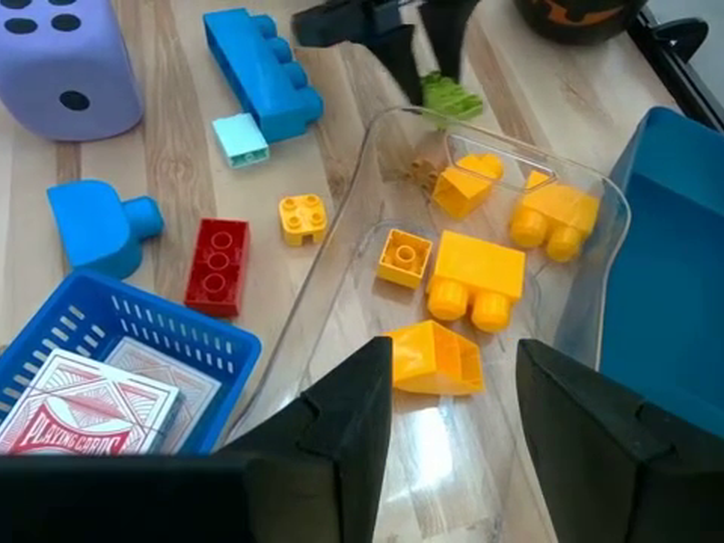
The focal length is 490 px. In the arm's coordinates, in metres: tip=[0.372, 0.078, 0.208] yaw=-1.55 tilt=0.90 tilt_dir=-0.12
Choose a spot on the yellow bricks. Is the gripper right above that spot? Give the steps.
Yellow bricks: at (474, 272)
Where the gripper would land: (364, 487)
Offset right in the picture ~ 0.066 m
Offset up in the picture ~ 0.138 m
Picture right, in the arm's axes = (cos(yaw), sin(yaw)) = (cos(-1.55), sin(-1.55)) = (0.021, -1.000)
Picture up, in the arm's axes = (-sin(yaw), cos(yaw)) = (1.000, 0.021)
Move = offset right * picture right + offset up * picture up = 0.066 * (0.021, -1.000) + 0.138 * (1.000, 0.021) = (0.139, -0.063) m
Goal = tip + move = (0.372, 0.078) + (0.139, -0.063) = (0.511, 0.015) m
Length of the move = sqrt(0.139**2 + (-0.063)**2) = 0.153 m
Lined up (within 0.02 m)? 0.153 >= 0.02, so no
